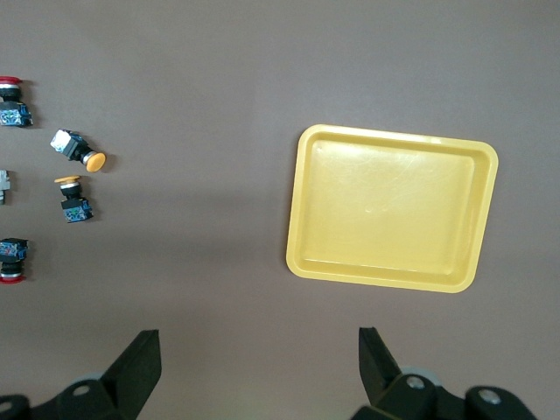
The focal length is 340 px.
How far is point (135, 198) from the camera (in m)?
0.604
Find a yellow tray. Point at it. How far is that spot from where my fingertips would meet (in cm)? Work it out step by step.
Where the fingertips would meet: at (259, 334), depth: about 16.4 cm
Yellow tray: at (389, 206), depth: about 59.8 cm
Forward = object depth - fingertip depth = 59.8 - 16.4 = 43.4 cm
Right of the fingertips: about 20.1 cm
Down from the fingertips: about -6.9 cm
Distance = sqrt(forward^2 + right^2 + down^2) = sqrt(43.4^2 + 20.1^2 + (-6.9)^2) = 48.3 cm
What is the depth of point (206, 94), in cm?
57.2
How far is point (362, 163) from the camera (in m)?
0.587
